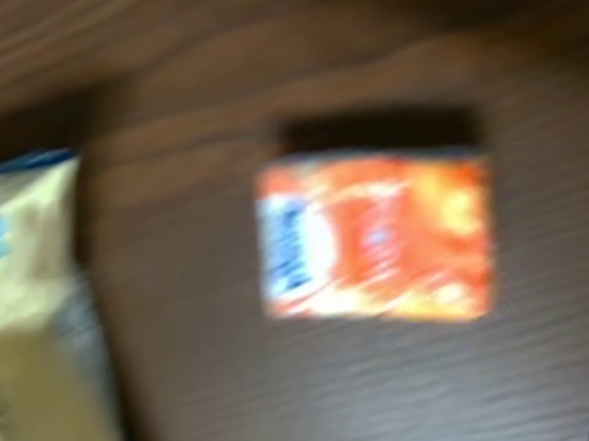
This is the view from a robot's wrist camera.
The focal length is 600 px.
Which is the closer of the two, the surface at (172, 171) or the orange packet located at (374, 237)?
The orange packet located at (374, 237)
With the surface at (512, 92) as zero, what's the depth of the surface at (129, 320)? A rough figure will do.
Roughly 4 centimeters
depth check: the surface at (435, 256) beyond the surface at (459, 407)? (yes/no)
No
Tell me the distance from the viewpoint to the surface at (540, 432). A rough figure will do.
Roughly 21 centimeters
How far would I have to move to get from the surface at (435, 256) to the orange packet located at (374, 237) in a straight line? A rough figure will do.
Roughly 2 centimeters
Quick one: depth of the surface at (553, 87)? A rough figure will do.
Roughly 20 centimeters
